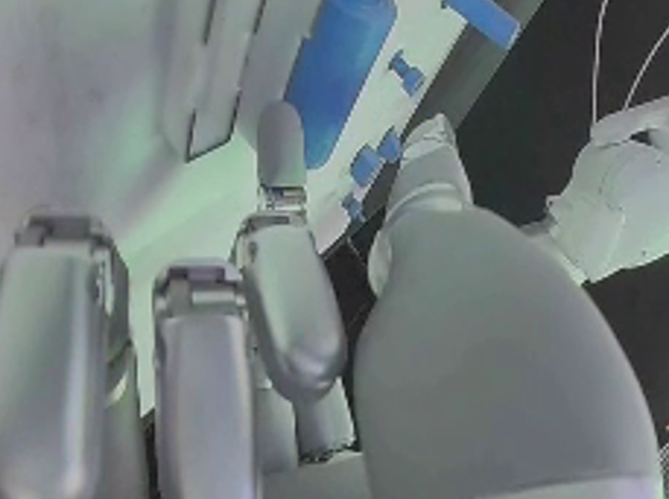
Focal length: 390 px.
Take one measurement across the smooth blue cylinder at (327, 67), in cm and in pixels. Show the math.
Physical size: about 2.1 cm
Edge pixels: (300, 55), (361, 83)
Apparent size = sqrt((361 - 300)^2 + (83 - 55)^2) = 67 px
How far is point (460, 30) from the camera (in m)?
0.305
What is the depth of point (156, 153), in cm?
12.1
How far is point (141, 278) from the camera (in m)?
0.163
